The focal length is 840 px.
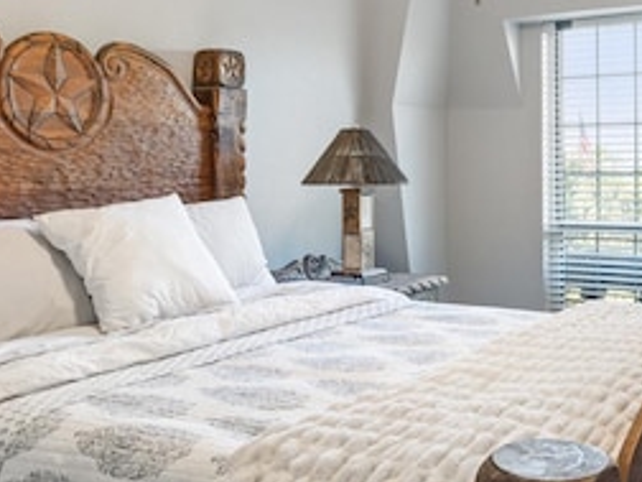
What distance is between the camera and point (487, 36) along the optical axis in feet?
13.9

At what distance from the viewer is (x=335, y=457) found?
132cm

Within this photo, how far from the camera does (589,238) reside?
14.0 feet

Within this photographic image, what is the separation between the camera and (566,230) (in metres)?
4.31

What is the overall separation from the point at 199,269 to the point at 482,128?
228cm

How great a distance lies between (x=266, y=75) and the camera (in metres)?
3.72

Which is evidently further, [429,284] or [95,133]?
[429,284]

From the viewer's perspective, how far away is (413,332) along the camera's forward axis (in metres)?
2.46

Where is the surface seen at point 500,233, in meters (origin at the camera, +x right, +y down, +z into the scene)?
(0.98, -0.04, 4.48)

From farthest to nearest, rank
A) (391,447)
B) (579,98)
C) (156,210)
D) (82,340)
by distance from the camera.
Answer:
(579,98) > (156,210) > (82,340) > (391,447)

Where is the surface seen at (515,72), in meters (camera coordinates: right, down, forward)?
(1.02, -0.89, 4.27)

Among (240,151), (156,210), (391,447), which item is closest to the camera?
(391,447)

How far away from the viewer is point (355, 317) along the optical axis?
2.70m

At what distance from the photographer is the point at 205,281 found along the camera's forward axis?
268 cm

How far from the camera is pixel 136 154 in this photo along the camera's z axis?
3.12 m

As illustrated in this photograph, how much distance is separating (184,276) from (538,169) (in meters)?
2.31

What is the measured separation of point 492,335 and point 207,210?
1224 millimetres

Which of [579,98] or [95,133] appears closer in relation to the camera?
[95,133]

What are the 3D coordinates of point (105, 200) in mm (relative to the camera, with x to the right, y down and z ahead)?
(-696, -146, 3021)

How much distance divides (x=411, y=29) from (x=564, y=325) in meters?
2.37

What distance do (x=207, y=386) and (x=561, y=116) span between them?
2.89 meters

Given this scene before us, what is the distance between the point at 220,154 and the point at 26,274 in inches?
43.3

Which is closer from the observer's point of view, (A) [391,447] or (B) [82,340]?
(A) [391,447]
